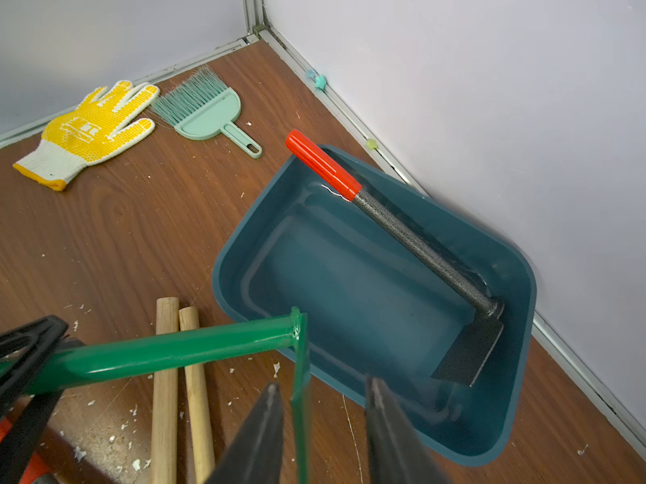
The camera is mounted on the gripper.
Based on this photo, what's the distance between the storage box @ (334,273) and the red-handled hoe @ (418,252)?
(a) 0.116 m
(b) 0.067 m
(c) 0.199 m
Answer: a
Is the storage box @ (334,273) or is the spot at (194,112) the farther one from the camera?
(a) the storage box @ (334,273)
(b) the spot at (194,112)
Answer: b
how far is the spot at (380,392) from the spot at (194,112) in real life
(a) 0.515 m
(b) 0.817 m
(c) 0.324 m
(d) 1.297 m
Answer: a
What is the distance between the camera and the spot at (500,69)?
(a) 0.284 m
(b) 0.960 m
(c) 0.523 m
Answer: a
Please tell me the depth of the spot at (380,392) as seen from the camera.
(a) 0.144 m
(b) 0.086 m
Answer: b
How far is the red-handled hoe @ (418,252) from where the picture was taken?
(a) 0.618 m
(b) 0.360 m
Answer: b
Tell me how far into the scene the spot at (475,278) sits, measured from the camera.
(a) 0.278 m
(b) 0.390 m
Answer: b
